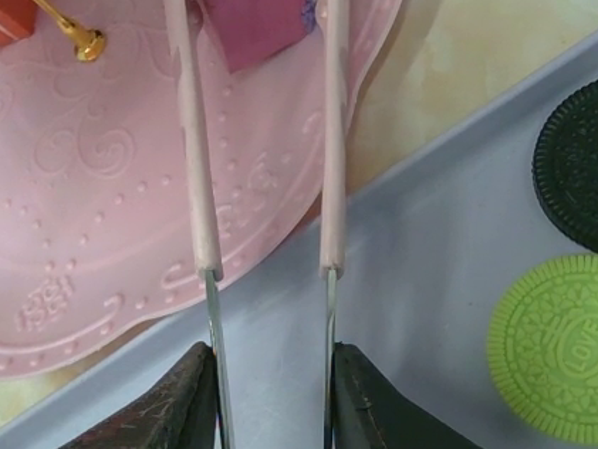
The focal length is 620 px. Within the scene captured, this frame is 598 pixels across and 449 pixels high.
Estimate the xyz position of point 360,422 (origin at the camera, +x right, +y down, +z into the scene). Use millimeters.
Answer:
(9, 31, 93)

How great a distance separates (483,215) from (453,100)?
3.9 cm

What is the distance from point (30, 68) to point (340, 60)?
0.149m

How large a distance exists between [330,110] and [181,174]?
0.066 metres

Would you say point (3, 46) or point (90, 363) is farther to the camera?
point (3, 46)

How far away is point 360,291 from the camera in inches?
6.83

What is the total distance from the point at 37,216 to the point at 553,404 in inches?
7.26

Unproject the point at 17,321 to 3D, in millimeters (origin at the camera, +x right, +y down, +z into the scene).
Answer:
(-96, 33, 207)

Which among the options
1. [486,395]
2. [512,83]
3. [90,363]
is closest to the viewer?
[486,395]

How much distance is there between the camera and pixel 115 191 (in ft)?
0.709

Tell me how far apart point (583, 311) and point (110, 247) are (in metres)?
0.147

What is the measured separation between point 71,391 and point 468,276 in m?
0.128

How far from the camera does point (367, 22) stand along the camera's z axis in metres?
0.187

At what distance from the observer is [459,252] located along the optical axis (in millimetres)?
166

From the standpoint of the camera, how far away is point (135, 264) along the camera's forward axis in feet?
0.650

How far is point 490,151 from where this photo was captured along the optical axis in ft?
0.565

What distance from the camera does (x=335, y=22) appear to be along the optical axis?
0.574ft

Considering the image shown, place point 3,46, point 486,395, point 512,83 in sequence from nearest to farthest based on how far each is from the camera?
point 486,395 → point 512,83 → point 3,46

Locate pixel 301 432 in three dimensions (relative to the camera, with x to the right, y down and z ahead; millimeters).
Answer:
(1, 58, 167)

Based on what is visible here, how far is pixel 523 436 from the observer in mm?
145

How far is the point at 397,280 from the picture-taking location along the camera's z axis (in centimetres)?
17.1

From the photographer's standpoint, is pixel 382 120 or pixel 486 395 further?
pixel 382 120

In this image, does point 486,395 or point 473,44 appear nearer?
point 486,395
